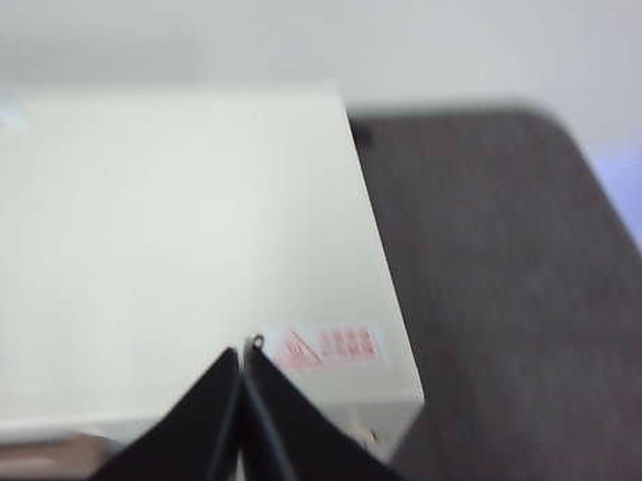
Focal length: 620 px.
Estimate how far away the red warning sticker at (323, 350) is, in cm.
29.5
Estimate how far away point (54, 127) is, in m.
0.364
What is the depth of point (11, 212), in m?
0.324
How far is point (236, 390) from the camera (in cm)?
10.9
